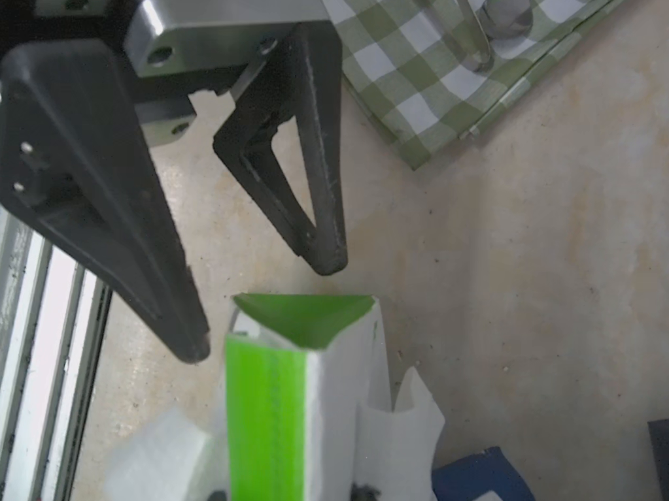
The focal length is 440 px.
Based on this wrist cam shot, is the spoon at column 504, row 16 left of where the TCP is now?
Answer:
No.
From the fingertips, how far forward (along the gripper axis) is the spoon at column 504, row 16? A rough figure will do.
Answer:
296 millimeters.
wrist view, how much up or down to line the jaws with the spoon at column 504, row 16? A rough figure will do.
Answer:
87 millimeters up.
